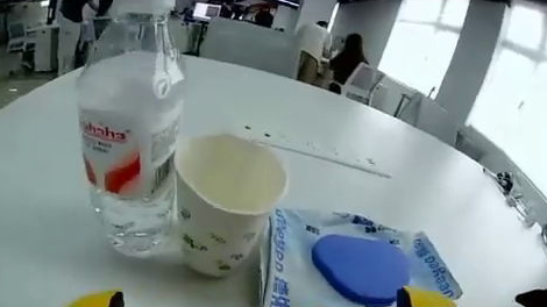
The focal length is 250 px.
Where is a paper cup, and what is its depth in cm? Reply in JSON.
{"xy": [231, 177], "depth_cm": 16.8}
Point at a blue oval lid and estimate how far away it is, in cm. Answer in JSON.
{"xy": [367, 270], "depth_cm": 19.2}
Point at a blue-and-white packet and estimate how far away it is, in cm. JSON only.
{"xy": [297, 295], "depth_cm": 16.2}
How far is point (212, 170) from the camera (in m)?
0.164
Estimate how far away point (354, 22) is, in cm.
449.3
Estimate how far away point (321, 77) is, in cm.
273.8
